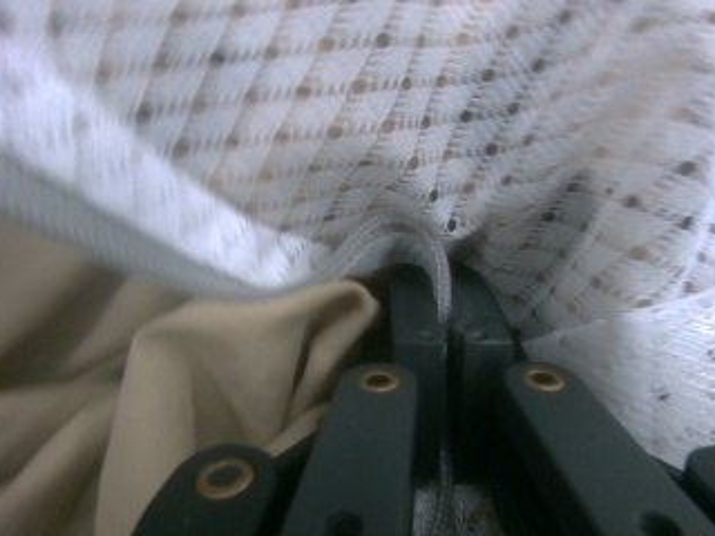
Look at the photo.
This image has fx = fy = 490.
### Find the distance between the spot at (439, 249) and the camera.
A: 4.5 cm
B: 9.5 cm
B

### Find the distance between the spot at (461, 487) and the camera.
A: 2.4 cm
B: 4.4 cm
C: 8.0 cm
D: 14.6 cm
C

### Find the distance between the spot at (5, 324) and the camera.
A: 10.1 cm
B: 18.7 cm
A

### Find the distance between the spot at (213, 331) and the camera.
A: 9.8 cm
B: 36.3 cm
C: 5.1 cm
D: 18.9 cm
A

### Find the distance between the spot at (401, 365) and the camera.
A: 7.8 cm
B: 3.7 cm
A

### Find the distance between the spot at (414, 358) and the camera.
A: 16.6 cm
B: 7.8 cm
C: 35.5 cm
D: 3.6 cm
B

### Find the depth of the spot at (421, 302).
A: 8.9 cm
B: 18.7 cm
A

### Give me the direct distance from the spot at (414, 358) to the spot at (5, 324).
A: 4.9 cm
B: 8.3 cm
B

